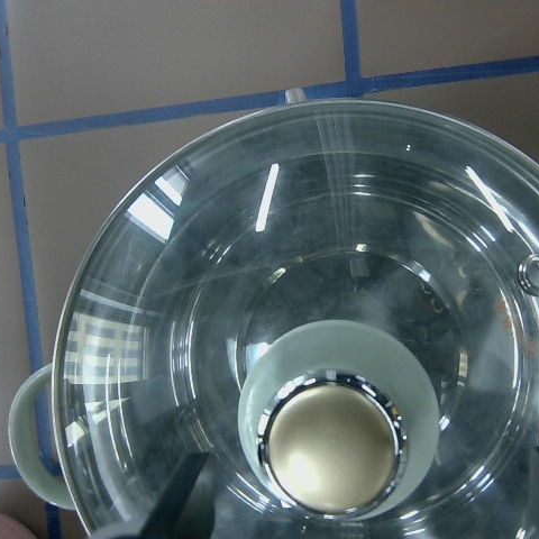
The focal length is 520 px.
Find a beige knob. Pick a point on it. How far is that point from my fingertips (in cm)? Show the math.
Where the fingertips would meet: pixel (367, 461), depth ≈ 16.0 cm
Beige knob: pixel (331, 438), depth ≈ 15.0 cm
Forward = object depth - fingertip depth = 15.0 - 16.0 = -1.0 cm
Right of the fingertips ≈ -1.1 cm
Down from the fingertips ≈ -1.0 cm
Straight-line distance = √(forward² + right² + down²) = √((-1.0)² + (-1.1)² + (-1.0)²) = 1.8 cm
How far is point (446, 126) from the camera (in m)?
0.204
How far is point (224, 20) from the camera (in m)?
0.344
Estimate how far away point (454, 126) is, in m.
0.203
